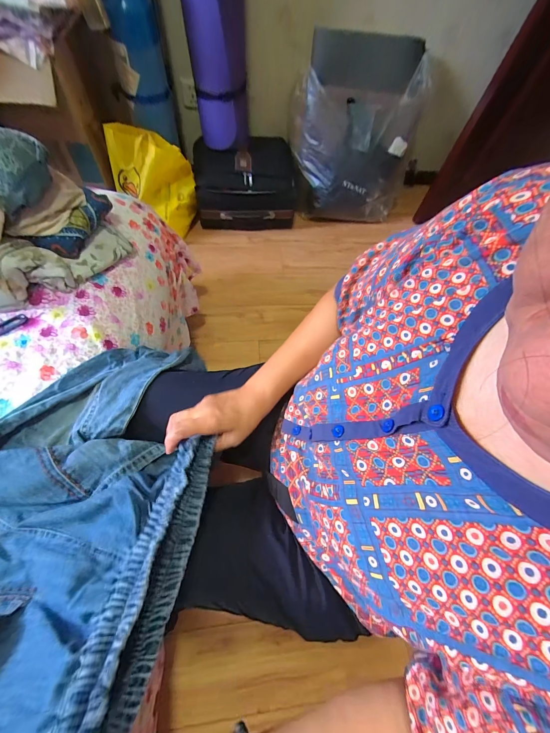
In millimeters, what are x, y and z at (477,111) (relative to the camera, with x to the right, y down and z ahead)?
(705, -889, 1005)

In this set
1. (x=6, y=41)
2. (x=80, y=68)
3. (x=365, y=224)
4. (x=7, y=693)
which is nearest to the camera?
(x=7, y=693)

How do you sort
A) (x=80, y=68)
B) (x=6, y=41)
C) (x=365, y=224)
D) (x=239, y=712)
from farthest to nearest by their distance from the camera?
(x=365, y=224)
(x=80, y=68)
(x=6, y=41)
(x=239, y=712)

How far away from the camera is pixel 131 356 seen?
54.9 cm

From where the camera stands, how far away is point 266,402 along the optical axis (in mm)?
421

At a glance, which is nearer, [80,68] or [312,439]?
[312,439]

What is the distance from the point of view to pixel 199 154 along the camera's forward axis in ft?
4.027

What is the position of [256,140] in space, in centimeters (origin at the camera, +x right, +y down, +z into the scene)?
(-8.0, -96.2, 122.7)

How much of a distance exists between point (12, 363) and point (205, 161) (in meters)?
1.185

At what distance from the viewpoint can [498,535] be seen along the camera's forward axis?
177 millimetres

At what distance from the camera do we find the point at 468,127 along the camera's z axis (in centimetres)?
105.3

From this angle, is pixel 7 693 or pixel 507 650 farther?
pixel 7 693

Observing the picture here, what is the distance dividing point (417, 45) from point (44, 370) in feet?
5.228

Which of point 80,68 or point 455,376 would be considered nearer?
point 455,376

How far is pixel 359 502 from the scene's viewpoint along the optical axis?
252 mm

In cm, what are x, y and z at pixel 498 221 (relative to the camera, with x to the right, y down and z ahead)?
(16.7, -10.8, 21.5)

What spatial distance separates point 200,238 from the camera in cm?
133.5

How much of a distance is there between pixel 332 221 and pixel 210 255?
2.038 ft

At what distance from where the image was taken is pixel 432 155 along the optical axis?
1.412 m

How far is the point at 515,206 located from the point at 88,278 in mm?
647

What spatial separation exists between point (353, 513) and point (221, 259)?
1255mm

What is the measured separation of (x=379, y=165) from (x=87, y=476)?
1.464m

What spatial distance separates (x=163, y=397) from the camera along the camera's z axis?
1.545ft
